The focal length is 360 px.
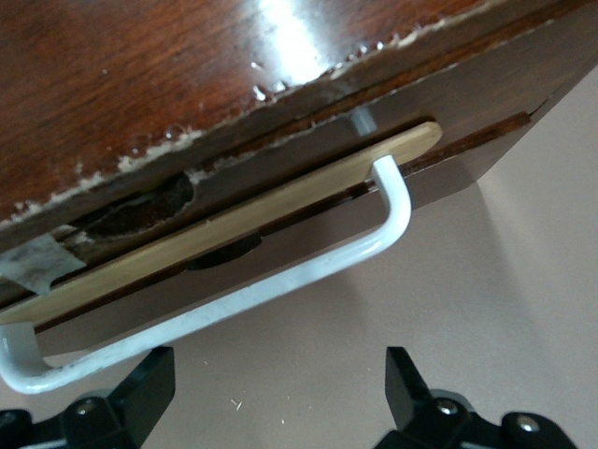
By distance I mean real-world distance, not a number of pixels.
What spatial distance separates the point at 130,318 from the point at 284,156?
19.5 centimetres

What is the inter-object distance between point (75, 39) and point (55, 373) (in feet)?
0.379

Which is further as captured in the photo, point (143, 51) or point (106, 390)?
point (106, 390)

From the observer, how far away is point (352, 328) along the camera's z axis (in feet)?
0.887

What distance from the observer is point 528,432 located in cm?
9.2

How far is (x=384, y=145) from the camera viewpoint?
0.392ft

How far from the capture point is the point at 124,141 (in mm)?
84

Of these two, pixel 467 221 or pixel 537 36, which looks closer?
pixel 537 36

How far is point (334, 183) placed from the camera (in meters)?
0.132

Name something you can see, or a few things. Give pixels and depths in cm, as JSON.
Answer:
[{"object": "handle", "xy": [281, 291], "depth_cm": 12.8}]

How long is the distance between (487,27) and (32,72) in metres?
0.113

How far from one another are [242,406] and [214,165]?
232 millimetres

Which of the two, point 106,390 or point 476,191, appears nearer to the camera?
point 106,390

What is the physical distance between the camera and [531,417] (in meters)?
0.096

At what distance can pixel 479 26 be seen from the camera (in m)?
0.084

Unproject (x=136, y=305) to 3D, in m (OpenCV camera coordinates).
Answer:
(-0.098, 0.045, 0.213)

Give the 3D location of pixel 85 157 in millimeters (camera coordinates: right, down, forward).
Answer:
(-51, -17, 84)

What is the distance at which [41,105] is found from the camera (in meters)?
0.089
